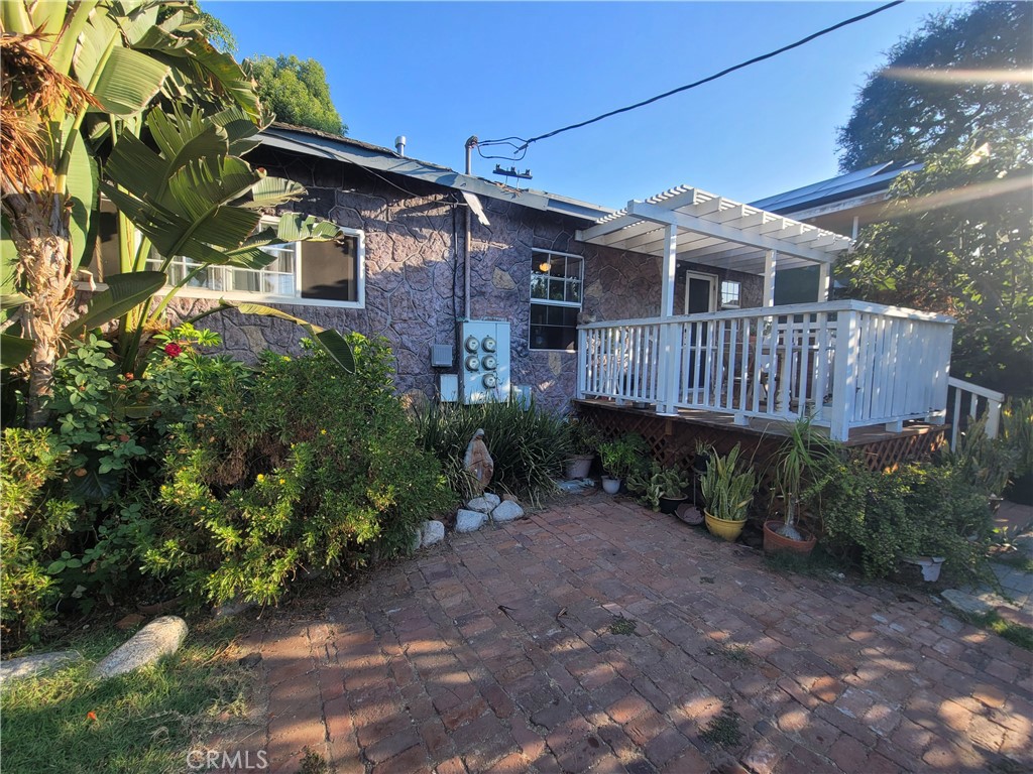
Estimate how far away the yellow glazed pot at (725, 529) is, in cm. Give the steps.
Opposite edges: (704, 517), (745, 525)
Actual size ≈ 38.4 cm
Size in the image = √((745 − 704)² + (525 − 517)²) = 42 px
Focal length ≈ 430 px
Distance from the camera = focal length × actual size / size in the image = 430 × 38.4 / 42 = 393.1 cm
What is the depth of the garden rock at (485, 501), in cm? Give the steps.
Opposite edges: (466, 503), (500, 503)
Actual size ≈ 33.6 cm
Size in the image = 500 − 466 = 34 px
Distance from the camera = focal length × actual size / size in the image = 430 × 33.6 / 34 = 424.9 cm
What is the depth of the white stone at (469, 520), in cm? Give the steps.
Opposite edges: (455, 519), (487, 519)
Actual size ≈ 30.2 cm
Size in the image = 487 − 455 = 32 px
Distance from the camera = focal length × actual size / size in the image = 430 × 30.2 / 32 = 405.8 cm
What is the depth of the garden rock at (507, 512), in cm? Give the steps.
Opposite edges: (491, 512), (523, 512)
Actual size ≈ 33.1 cm
Size in the image = 523 − 491 = 32 px
Distance from the camera = focal length × actual size / size in the image = 430 × 33.1 / 32 = 444.8 cm
